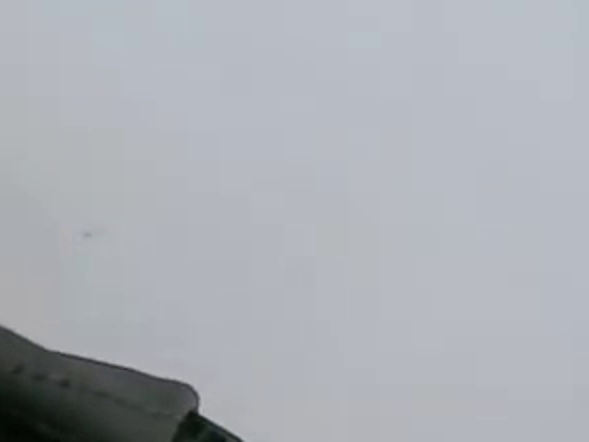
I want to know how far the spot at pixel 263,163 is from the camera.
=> About 29.5 cm from the camera.
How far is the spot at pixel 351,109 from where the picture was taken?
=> The camera is 29.2 cm from the spot at pixel 351,109.
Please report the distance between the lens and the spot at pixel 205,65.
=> Roughly 28.6 cm.
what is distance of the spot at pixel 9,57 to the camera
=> 28.0 cm from the camera.
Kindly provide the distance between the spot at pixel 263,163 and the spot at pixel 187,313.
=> Around 6.1 cm.
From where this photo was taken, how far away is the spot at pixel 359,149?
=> Its depth is about 29.5 cm.
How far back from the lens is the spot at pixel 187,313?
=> Around 31.4 cm.
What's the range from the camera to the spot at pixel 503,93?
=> I'd say 29.6 cm.
